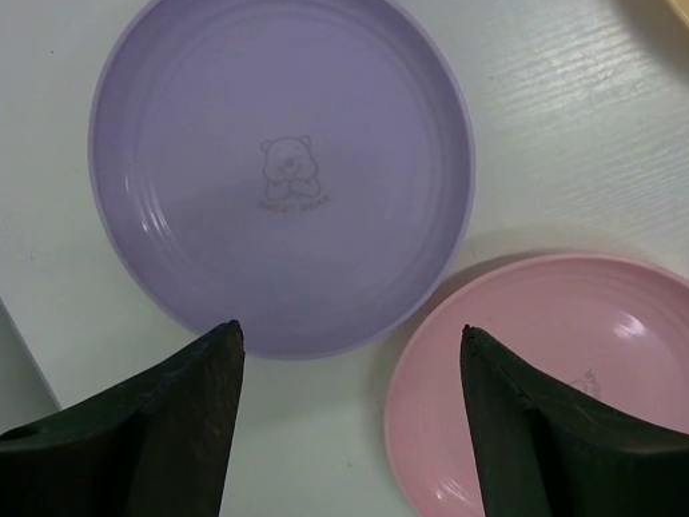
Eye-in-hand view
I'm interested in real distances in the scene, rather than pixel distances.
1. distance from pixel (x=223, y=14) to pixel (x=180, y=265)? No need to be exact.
139mm
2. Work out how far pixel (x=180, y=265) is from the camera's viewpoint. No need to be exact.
313mm
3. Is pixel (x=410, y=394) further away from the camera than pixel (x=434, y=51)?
yes
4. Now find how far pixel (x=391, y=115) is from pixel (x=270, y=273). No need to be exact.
112mm
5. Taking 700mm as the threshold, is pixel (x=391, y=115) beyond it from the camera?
no
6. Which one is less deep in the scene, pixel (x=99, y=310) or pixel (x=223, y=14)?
pixel (x=223, y=14)
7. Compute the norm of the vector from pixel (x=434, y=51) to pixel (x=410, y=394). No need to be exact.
188mm
